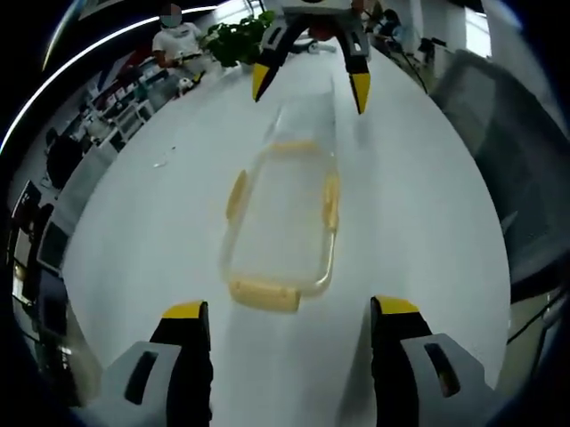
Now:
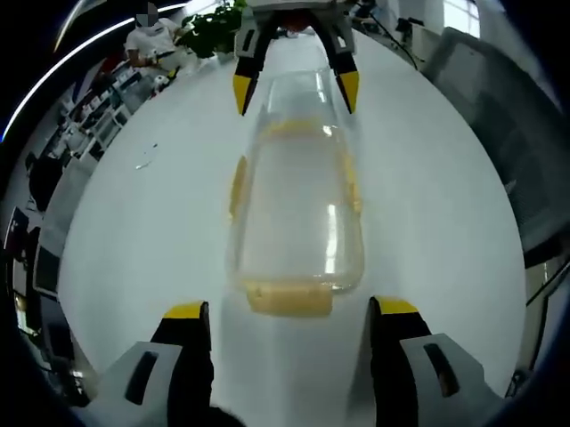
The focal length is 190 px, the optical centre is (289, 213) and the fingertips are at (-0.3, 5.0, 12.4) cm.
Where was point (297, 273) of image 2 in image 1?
[273, 273]
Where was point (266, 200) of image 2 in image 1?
[261, 210]
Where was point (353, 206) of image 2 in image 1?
[328, 223]
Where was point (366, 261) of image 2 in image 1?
[335, 271]
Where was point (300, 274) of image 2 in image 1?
[276, 275]
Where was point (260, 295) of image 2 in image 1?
[238, 287]
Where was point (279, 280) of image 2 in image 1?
[257, 278]
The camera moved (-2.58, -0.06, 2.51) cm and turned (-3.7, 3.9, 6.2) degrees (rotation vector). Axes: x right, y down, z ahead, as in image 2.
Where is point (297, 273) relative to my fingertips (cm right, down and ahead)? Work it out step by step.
In image 1: (273, 273)
Lens distortion: small
Corrected for the turn = (273, 273) rotated by (3.7, -3.9, -6.2) degrees = (266, 262)
Shift in x = 266 - 297 = -31 px
Pixels from centre = 266 - 289 = -23 px
Depth = (focal length · move right - pixels from centre · move ahead) / shift = (190 · (-2.58) - (-23) · 2.51) / (-31) = (-490.2 - (-57.73)) / (-31) = -432.47 / (-31) = 14.0 cm
Right of the camera = (x - centre x) · depth / focal length = (297 - 289) · 14.0 / 190 = 0.6 cm
Down from the camera = (y - centre y) · depth / focal length = (273 - 213) · 14.0 / 190 = 4.4 cm
From the fingertips = (right, down, depth) - fingertips = (0.6, 4.4, 14.0) - (-0.3, 5.0, 12.4) = (0.9, -0.6, 1.6) cm
Is that point where the fingertips would close? maybe
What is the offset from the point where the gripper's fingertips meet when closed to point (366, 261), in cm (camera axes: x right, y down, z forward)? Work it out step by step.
In image 1: (335, 271)
Lens distortion: too large to triangulate
Depth ≈ 13.4 cm
Right of the camera ≈ 5.9 cm
Down from the camera ≈ 3.7 cm
From the fingertips = (right, down, depth) - fingertips = (5.9, 3.7, 13.4) - (-0.3, 5.0, 12.4) = (6.2, -1.3, 1.0) cm
Is that point where the fingertips would close? no
